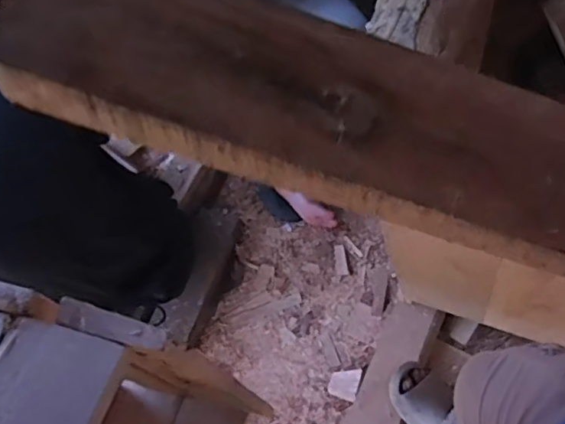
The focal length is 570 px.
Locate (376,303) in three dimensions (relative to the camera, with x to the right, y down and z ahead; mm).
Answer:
(249, 237, 1443)

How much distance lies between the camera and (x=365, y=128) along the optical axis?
0.881 feet

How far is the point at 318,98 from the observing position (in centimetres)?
27.2

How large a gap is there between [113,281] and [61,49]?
1202mm

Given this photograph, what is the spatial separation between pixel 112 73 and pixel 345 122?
0.106 meters

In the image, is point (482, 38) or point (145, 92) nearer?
point (145, 92)

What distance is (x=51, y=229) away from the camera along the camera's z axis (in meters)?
1.345

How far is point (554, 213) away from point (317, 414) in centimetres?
122.4

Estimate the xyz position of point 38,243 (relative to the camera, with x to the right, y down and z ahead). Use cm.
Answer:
(-49.2, 7.1, 132.9)

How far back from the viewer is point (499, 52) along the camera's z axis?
57.7 centimetres

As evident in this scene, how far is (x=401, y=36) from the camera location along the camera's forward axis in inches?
20.94

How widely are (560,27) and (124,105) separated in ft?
1.459

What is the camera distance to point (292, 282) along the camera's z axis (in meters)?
1.547

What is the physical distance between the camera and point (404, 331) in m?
1.368

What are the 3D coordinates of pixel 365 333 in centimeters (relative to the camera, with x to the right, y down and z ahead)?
(21.8, 31.0, 142.5)

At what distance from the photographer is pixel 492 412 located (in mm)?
714

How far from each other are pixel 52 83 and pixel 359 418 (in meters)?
1.170

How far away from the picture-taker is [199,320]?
152.8cm

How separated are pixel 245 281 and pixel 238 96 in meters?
1.316
